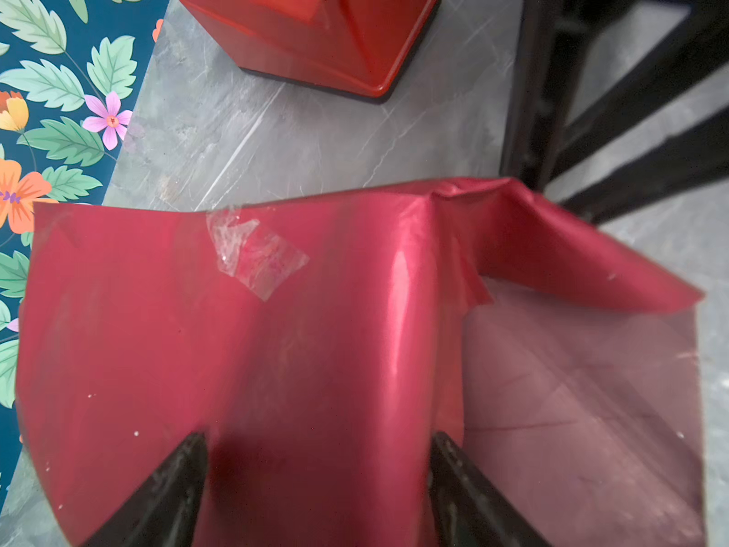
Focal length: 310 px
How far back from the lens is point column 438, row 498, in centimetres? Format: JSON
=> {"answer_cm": 8.8}
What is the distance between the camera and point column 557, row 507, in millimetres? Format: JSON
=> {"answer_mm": 108}
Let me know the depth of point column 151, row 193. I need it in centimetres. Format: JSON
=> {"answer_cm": 27.6}
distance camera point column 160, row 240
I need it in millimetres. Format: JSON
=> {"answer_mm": 111}
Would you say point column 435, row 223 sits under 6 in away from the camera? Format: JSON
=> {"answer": true}
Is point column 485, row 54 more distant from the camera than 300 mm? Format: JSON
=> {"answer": false}
